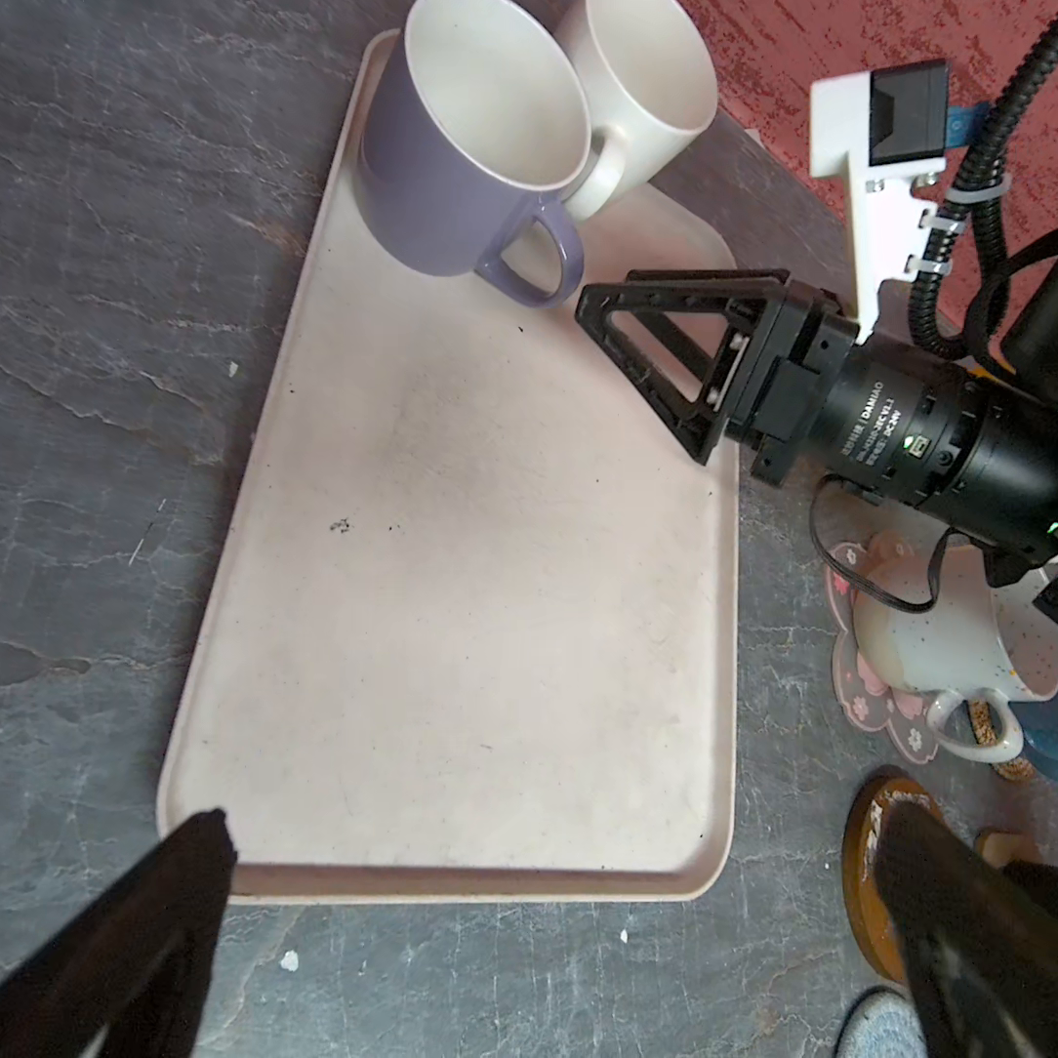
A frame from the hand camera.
Operator: the lavender mug, width
Robot: 9.1 cm
Operator: How far are the beige tray near column 461, row 702 and the lavender mug near column 467, row 71 from each other?
Robot: 26.5 cm
Operator: What's the distance from my viewpoint to the lavender mug?
Robot: 29.8 cm
Operator: Along the viewing direction, how far away is the beige tray?
Robot: 29.2 cm
